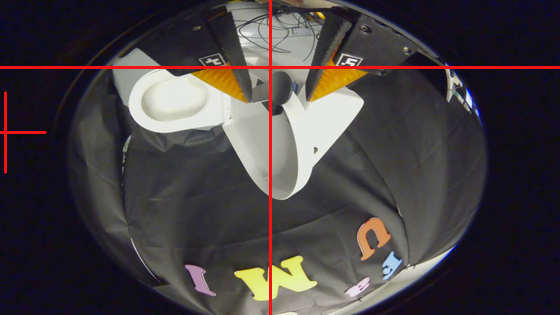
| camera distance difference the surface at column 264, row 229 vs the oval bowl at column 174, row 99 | 28.0cm. |
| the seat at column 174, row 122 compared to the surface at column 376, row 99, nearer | The seat at column 174, row 122. |
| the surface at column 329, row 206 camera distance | 76.8cm. |
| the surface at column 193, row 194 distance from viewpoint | 74.9cm. |
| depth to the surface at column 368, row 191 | 79.3cm. |
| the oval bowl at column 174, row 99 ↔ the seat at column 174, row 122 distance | 10.8cm. |
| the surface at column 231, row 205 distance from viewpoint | 74.3cm. |
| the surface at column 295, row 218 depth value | 71.7cm. |
